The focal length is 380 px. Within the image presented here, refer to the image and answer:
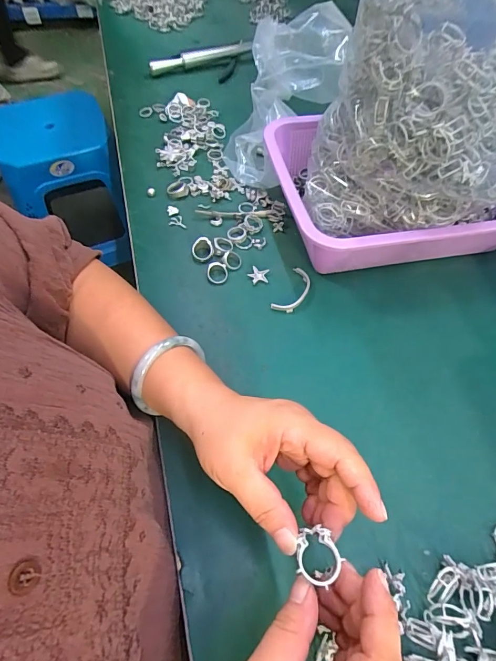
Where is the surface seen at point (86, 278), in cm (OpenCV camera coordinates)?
(-13.5, -4.4, 31.9)

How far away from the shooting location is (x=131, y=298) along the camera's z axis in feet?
1.07

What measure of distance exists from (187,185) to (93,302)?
0.852 feet

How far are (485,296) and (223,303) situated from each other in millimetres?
301

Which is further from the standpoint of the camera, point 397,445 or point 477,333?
point 477,333

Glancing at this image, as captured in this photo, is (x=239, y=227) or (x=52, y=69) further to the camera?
(x=52, y=69)

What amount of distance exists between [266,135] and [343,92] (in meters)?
0.11

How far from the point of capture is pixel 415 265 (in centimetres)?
46.1

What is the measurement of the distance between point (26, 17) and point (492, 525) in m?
2.82

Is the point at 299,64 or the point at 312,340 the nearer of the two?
the point at 312,340

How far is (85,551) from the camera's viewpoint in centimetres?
19.3

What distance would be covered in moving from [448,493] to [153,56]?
0.77 m

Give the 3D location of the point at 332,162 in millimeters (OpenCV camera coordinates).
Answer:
(89, -178, 402)

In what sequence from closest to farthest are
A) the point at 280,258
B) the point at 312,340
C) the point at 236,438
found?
the point at 236,438 < the point at 312,340 < the point at 280,258

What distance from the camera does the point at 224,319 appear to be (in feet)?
1.34

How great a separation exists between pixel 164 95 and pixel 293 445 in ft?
2.01

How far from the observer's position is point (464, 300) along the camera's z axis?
1.417 feet

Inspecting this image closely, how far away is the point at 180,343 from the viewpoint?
11.88 inches

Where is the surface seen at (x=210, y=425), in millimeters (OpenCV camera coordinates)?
(-24, 61, 245)

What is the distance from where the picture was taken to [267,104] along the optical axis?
20.25 inches

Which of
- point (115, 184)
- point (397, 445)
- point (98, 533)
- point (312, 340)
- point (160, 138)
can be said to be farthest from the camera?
point (115, 184)

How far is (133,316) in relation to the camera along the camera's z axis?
12.31 inches

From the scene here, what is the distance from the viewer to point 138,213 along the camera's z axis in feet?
1.57
